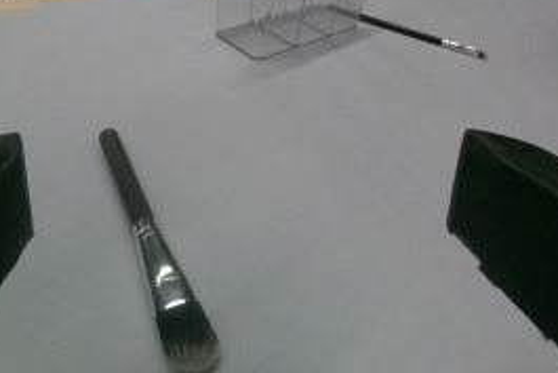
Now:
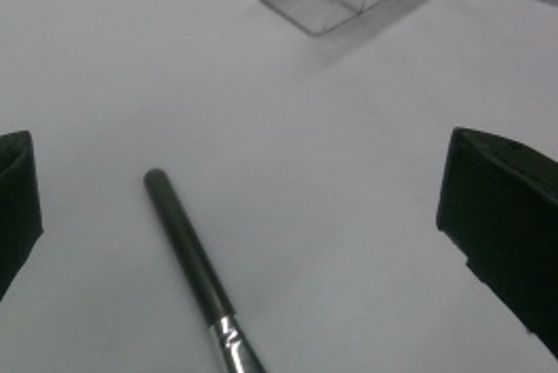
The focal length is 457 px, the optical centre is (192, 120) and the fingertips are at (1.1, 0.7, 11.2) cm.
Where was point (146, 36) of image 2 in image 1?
[119, 54]
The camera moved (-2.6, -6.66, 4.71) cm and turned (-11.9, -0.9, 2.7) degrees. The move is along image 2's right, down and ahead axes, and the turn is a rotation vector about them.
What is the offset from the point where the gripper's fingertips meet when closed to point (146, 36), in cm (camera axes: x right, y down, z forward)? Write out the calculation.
In image 1: (119, 54)
Lens distortion: small
With the camera's turn undone = (119, 54) rotated by (11.9, 0.9, -2.7) degrees = (117, -43)
Parallax in y = -43 - 36 = -79 px
Pixels from centre = -43 - 120 = -163 px
Depth = (focal length * move down - pixels from centre * move ahead) / parallax = (457 * (-6.66) - (-163) * 4.71) / (-79) = (-3043.62 - (-767.73)) / (-79) = -2275.89 / (-79) = 28.8 cm
Right of the camera = (x - centre x) * depth / focal length = (146 - 192) * 28.8 / 457 = -2.9 cm
Down from the camera = (y - centre y) * depth / focal length = (36 - 120) * 28.8 / 457 = -5.3 cm
Offset = (right, down, depth) - fingertips = (-2.9, -5.3, 28.8) - (1.1, 0.7, 11.2) = (-4.0, -6.0, 17.6) cm
Between the fingers? no
